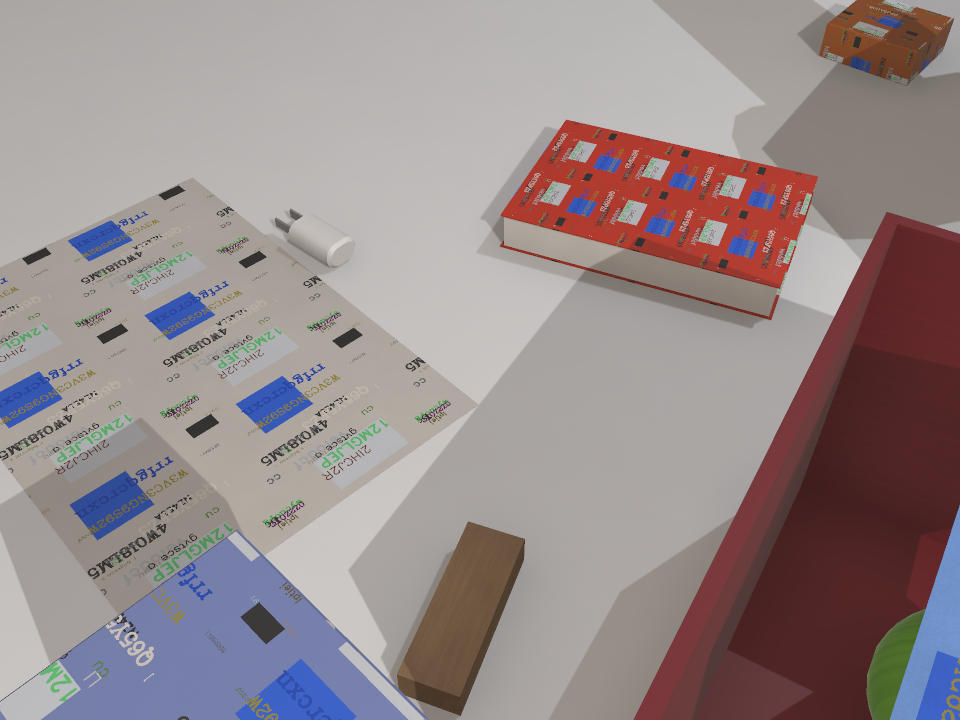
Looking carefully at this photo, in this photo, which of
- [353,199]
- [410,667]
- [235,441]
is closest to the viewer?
[410,667]

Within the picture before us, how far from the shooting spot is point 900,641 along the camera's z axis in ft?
1.257

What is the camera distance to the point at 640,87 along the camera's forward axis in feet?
2.565

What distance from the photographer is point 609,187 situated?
0.645m

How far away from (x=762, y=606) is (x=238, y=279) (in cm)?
36.7

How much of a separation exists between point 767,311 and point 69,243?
1.470ft

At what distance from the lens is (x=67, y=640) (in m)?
0.450

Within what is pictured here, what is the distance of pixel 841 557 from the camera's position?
0.474 meters

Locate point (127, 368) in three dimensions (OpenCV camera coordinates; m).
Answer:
(-0.203, 0.005, 0.570)

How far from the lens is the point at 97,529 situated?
0.492m

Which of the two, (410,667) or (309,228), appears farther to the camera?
(309,228)

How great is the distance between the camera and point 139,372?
1.862ft

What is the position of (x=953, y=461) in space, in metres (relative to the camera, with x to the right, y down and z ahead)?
(0.212, 0.046, 0.444)

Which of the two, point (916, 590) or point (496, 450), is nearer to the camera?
point (916, 590)

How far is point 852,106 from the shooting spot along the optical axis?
760 millimetres

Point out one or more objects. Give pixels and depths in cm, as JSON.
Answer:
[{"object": "book", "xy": [662, 216], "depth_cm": 62.3}]

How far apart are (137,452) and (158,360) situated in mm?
69

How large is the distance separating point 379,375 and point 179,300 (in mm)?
143
